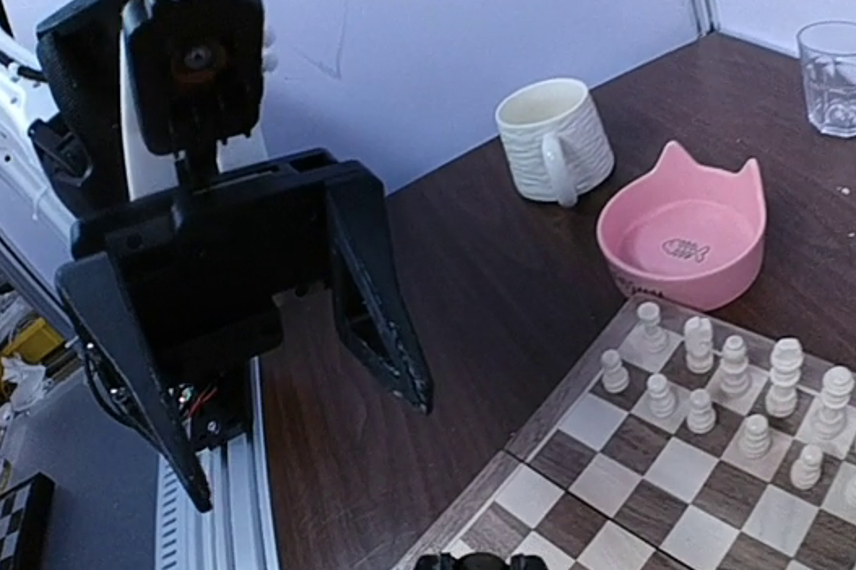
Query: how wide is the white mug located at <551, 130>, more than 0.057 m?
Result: yes
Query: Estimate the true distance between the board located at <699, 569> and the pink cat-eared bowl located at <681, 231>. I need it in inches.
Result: 10.4 in
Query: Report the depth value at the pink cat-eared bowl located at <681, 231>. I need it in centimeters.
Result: 41.2 cm
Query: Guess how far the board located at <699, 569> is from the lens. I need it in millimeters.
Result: 225 mm
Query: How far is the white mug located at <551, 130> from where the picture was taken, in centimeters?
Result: 45.8 cm
